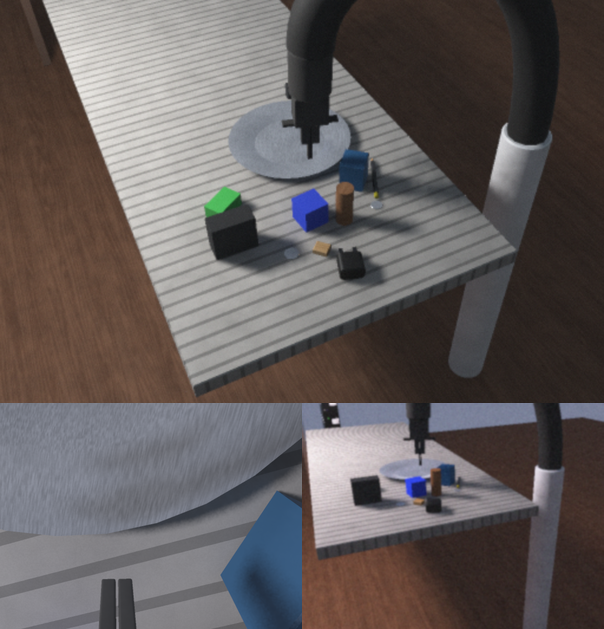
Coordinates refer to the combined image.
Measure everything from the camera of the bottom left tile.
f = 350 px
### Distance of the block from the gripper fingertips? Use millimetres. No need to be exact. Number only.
60

